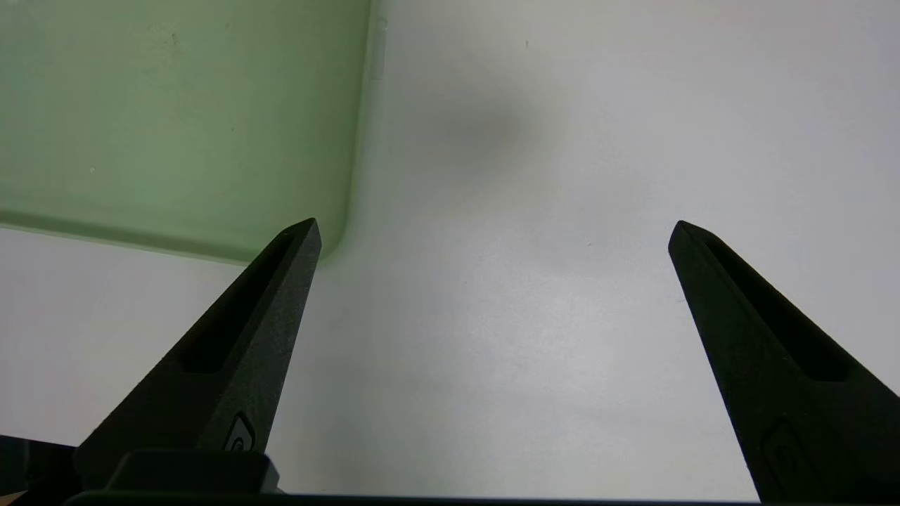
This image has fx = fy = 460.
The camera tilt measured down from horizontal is 79°.
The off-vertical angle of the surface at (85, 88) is 90°.
